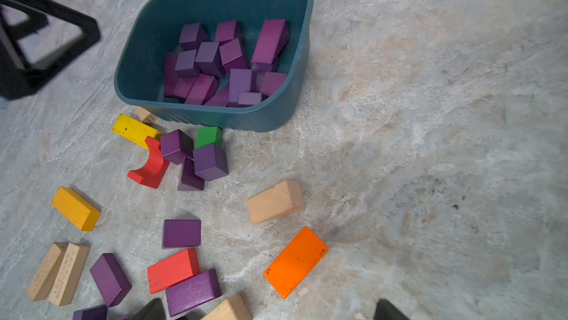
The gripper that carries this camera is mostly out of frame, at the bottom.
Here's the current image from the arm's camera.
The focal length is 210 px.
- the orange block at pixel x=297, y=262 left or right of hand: Right.
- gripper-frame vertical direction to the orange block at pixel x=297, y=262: Down.
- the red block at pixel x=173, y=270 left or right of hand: Left.
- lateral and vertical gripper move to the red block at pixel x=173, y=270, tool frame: Left 12 cm / down 11 cm.
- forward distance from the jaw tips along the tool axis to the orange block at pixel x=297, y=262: 10 cm.
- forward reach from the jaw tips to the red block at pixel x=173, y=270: 13 cm.
